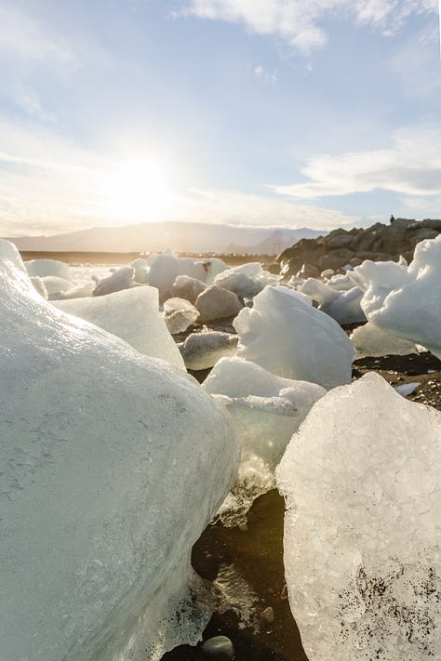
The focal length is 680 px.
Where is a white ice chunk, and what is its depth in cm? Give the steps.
Location: (129, 320)
Edges: (52, 301), (181, 357)
Span in the image = √((181 - 52)² + (357 - 301)²) = 141 px
Physical span ≈ 65.4 cm
Distance from the camera = focal length × physical span / span in the image = 680 × 65.4 / 141 = 315.4 cm
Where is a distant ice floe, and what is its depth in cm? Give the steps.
Location: (257, 425)
Edges: (244, 522), (262, 367)
Span in the image = √((262 - 244)² + (522 - 367)²) = 156 px
Physical span ≈ 64.2 cm
Distance from the camera = focal length × physical span / span in the image = 680 × 64.2 / 156 = 279.8 cm
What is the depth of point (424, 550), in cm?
190.2
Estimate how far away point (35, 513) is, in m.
1.720
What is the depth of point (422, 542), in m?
1.909
